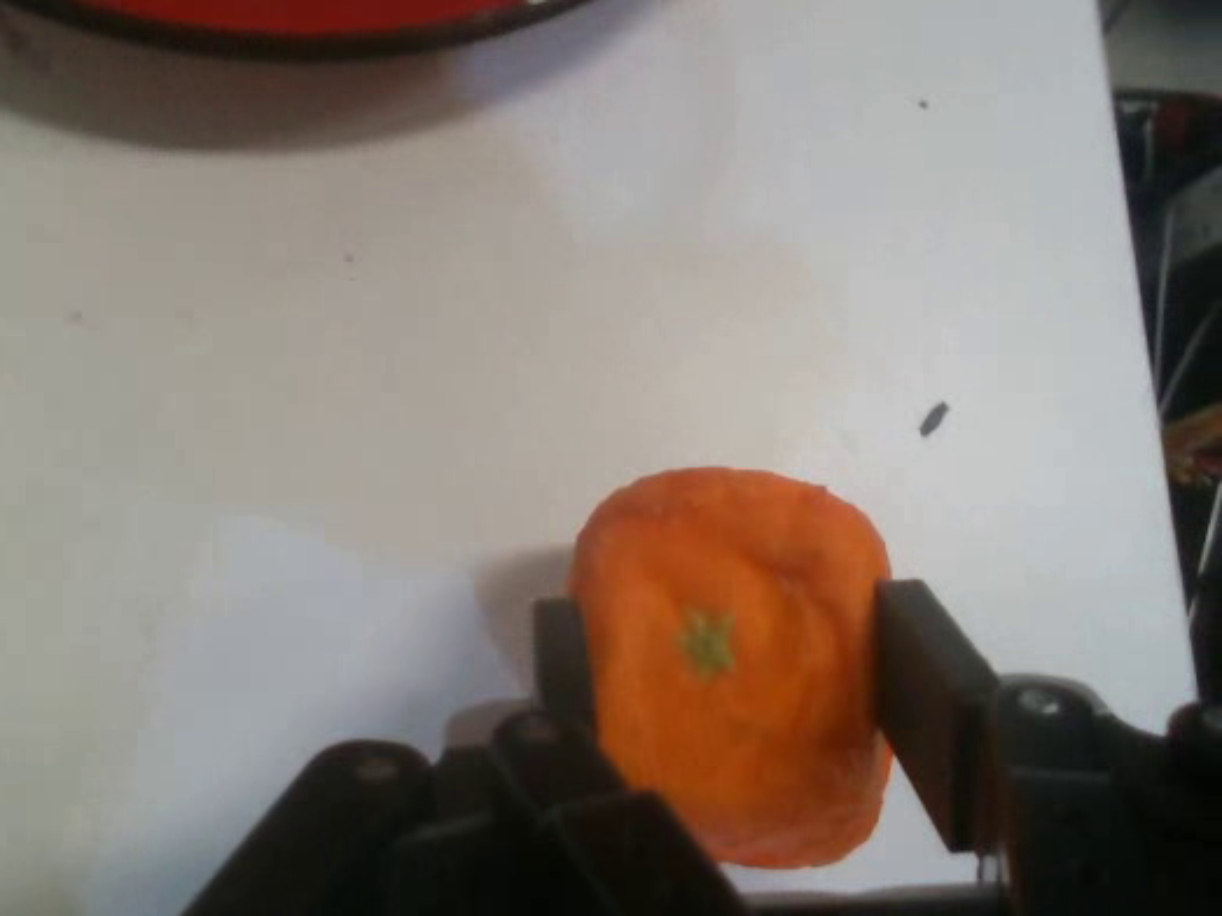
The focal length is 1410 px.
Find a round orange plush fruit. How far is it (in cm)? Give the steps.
Pixel: (732, 667)
Endpoints: (726, 468), (731, 862)
Apparent size = sqrt((731 - 726)**2 + (862 - 468)**2) = 394 px
Actual size ~ 5.3 cm
Depth = focal length * actual size / apparent size = 1410 * 5.3 / 394 = 19.0 cm
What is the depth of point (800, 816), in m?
0.177
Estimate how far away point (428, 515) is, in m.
0.266
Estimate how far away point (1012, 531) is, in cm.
27.5
